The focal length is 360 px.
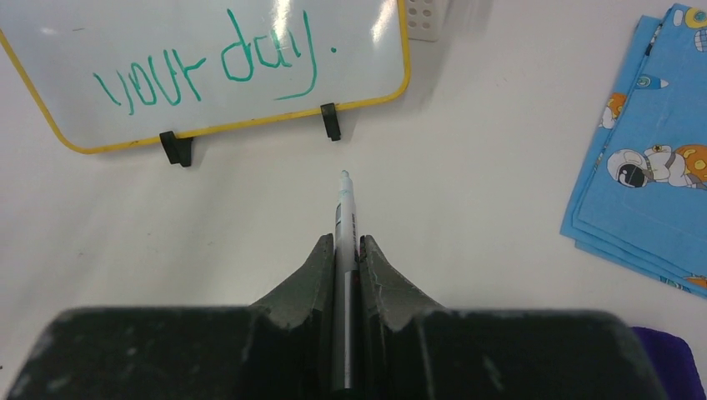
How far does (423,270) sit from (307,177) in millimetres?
138

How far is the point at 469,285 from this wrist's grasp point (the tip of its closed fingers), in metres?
0.175

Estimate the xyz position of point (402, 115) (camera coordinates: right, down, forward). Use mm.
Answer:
(51, -87, 365)

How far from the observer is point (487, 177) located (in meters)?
0.326

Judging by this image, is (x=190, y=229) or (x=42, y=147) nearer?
(x=190, y=229)

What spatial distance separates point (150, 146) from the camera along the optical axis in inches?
15.01

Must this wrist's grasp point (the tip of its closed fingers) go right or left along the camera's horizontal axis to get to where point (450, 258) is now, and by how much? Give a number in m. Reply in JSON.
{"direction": "right", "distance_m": 0.083}

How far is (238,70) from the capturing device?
32.2cm

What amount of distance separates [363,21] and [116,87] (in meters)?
0.232

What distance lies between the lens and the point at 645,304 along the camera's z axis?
26.8 centimetres

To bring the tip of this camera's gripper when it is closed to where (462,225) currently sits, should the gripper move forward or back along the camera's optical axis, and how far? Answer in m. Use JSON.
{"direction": "forward", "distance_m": 0.160}

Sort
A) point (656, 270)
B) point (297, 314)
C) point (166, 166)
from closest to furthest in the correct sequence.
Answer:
point (297, 314), point (656, 270), point (166, 166)

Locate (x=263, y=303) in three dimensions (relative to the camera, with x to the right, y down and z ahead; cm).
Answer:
(-2.0, 2.3, 8.2)

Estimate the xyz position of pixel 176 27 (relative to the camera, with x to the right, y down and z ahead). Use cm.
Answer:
(-15.0, -14.8, 30.5)

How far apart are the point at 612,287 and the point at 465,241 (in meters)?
0.114

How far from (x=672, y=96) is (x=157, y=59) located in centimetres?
46.9

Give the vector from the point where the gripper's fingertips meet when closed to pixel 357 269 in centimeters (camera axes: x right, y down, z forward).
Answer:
(0.3, 0.6, -2.9)

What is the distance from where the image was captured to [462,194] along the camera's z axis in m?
0.321

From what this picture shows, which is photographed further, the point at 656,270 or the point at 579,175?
the point at 579,175

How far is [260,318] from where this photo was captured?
0.130ft

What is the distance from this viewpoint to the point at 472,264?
29.4cm

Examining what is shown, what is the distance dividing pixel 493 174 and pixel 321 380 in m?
0.291

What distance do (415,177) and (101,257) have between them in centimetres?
30.1

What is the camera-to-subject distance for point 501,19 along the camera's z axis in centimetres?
40.6

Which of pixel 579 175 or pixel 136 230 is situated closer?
pixel 579 175

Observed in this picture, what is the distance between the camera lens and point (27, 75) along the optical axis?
32.4 cm

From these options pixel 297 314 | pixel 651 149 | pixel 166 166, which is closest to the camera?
pixel 297 314
